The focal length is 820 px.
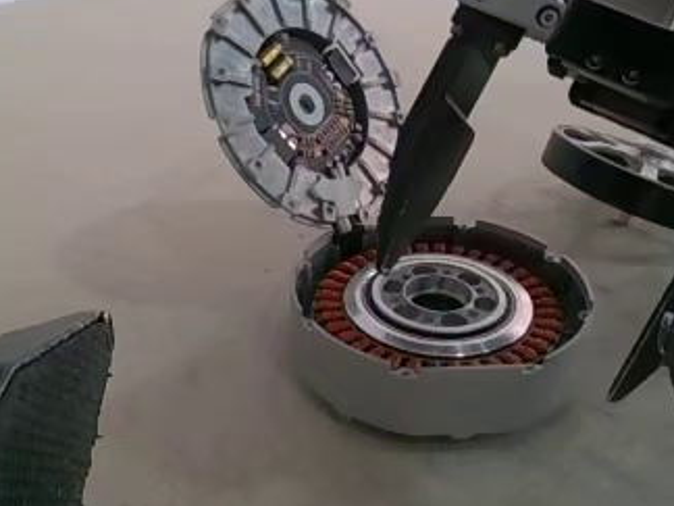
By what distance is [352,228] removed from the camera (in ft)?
0.90

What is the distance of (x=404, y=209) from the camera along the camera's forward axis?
0.24 metres

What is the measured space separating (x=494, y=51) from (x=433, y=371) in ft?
0.29

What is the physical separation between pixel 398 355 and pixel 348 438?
0.088ft

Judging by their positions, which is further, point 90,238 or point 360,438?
point 90,238

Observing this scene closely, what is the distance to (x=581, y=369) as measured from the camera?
0.833 feet

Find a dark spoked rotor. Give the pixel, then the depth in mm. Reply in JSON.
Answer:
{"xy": [643, 169], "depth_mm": 301}

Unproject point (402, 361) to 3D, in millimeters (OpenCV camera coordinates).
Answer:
(18, 31, 231)

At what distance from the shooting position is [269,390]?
0.24 meters

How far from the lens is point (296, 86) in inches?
10.04

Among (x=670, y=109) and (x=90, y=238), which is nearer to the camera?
(x=670, y=109)

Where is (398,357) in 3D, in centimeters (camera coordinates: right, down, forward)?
(1.7, 2.9, 23.0)

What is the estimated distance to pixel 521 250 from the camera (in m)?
0.27

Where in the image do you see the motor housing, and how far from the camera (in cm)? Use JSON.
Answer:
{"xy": [450, 313], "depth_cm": 24.9}

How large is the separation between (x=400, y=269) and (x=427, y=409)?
0.06 metres

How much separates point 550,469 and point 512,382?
2.5 cm

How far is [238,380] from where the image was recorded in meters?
0.25

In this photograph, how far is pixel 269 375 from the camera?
251mm
